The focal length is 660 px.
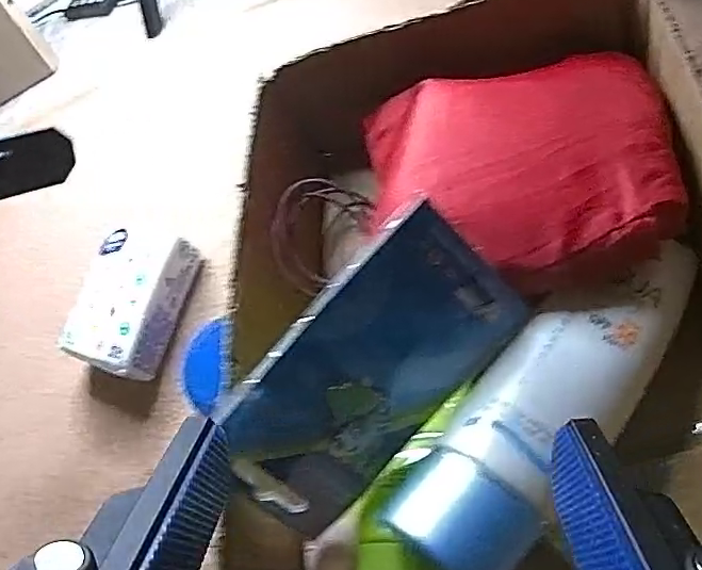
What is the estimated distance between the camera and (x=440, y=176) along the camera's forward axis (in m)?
0.226

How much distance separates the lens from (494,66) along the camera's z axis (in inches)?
10.52

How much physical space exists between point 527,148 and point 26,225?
354mm

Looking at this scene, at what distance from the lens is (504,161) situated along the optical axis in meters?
0.219

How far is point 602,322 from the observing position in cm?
20.2

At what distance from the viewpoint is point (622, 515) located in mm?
84

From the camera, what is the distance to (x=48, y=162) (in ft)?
0.633

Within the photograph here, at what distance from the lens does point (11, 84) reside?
1.678 ft

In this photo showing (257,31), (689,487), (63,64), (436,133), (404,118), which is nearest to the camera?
(689,487)

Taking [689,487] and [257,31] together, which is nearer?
[689,487]

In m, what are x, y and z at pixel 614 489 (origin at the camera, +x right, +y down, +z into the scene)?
(0.040, 0.031, 0.091)

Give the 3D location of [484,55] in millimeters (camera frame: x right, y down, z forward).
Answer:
(56, -97, 264)

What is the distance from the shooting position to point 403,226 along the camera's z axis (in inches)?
7.88

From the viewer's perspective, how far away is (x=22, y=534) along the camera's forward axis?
1.020 ft

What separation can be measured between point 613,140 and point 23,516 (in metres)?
0.341

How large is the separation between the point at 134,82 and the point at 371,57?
0.786 feet

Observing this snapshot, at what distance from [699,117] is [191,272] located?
243 millimetres

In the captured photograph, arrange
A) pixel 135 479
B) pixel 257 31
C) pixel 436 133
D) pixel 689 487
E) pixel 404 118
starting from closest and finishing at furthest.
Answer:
pixel 689 487, pixel 436 133, pixel 404 118, pixel 135 479, pixel 257 31

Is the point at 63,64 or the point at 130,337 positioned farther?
the point at 63,64

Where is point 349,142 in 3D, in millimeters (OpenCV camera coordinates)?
(-1, -69, 312)

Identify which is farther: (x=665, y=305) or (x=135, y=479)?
(x=135, y=479)

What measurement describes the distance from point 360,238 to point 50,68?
374mm

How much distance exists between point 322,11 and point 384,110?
15.2cm
